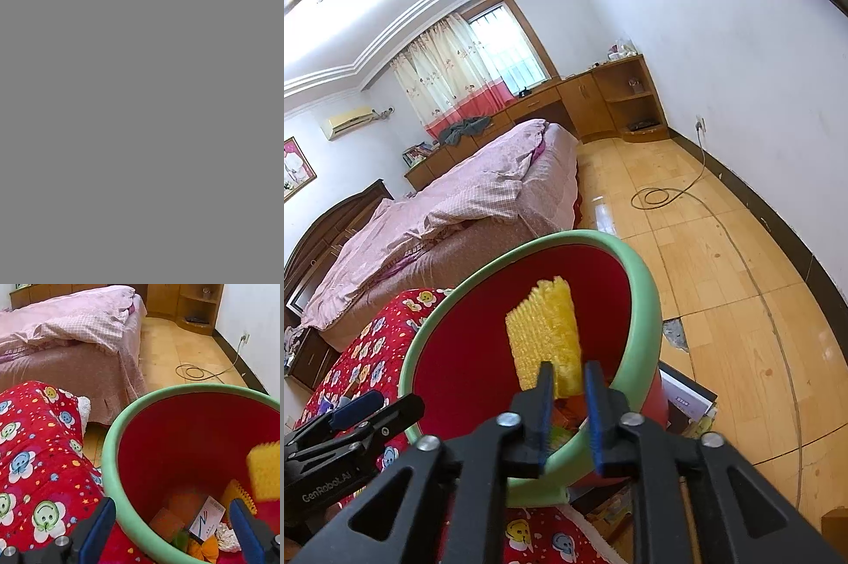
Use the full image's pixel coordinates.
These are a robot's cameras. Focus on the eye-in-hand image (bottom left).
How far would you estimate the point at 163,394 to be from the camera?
0.825 ft

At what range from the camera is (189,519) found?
0.33 metres

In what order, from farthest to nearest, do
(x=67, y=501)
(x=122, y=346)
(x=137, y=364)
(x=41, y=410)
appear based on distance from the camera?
(x=137, y=364)
(x=122, y=346)
(x=41, y=410)
(x=67, y=501)

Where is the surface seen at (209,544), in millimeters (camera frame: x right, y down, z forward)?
(118, 215, 291)

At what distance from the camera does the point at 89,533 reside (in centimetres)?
7.7

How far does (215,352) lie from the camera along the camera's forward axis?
5.836ft

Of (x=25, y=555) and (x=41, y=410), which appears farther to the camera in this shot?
(x=41, y=410)

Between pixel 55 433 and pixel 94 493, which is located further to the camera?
pixel 55 433

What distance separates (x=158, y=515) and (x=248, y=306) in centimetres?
169.9

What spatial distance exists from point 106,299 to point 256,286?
111.6cm

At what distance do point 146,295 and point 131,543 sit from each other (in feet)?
10.03

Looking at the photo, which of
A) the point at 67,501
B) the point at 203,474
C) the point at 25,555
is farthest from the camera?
the point at 203,474

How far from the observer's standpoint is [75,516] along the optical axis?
147 mm

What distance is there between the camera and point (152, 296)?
96.81 inches

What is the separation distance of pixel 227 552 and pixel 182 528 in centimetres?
9.7

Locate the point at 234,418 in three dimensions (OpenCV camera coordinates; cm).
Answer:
(13.9, -1.1, 27.3)

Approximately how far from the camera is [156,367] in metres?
1.51

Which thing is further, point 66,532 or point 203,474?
point 203,474

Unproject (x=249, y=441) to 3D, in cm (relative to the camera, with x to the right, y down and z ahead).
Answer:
(17.0, 2.4, 27.7)

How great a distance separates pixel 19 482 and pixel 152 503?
23.3 centimetres

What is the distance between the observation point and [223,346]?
1828mm

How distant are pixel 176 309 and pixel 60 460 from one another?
272.6cm

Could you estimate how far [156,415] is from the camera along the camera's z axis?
0.833 feet
